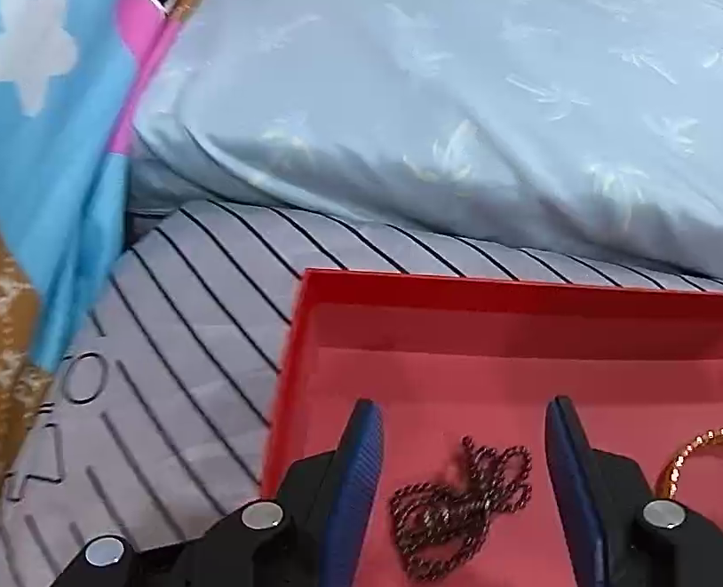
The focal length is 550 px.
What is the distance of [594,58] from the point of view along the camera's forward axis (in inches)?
12.63

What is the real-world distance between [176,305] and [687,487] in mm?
236

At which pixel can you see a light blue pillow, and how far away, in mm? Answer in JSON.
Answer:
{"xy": [595, 92], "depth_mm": 293}

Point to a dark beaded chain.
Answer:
[457,505]

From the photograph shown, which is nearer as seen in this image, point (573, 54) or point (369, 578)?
point (369, 578)

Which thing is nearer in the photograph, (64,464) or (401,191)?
(64,464)

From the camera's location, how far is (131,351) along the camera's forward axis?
0.765ft

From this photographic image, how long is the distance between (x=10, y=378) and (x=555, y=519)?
0.762ft

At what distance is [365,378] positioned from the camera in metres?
0.220

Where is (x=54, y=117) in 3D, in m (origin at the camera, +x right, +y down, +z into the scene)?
(-0.151, -0.080, 0.224)

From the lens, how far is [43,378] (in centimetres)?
23.3

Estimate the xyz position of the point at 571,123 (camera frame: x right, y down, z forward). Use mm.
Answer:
(112, -92, 270)

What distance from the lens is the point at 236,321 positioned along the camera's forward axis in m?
0.242

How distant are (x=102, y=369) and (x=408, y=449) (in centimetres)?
14.0

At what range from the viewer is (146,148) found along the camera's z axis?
0.932 ft

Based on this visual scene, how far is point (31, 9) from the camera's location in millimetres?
190

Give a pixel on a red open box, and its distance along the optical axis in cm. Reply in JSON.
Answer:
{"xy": [551, 289], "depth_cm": 19.2}

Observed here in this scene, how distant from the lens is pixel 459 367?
0.726ft

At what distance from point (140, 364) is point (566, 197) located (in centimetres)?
21.1

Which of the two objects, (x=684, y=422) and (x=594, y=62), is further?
(x=594, y=62)
